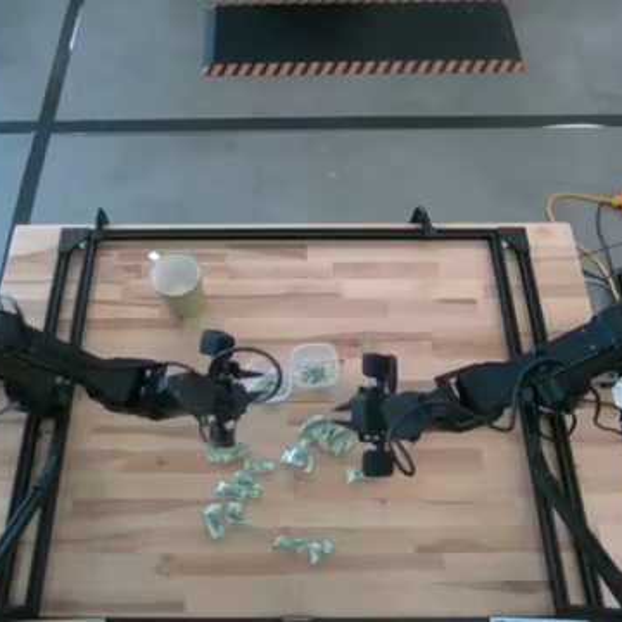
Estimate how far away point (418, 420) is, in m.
0.715
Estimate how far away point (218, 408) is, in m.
0.837
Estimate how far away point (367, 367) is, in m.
0.861
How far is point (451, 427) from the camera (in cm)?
78.0
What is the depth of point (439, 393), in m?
0.757
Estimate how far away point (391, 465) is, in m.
0.841
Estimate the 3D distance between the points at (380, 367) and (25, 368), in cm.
56.3
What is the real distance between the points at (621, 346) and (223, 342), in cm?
54.0
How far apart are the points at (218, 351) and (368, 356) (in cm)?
23.7
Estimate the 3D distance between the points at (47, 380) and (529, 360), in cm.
74.3
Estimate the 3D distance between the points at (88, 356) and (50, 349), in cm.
5.5
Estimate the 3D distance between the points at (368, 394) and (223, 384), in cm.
21.4
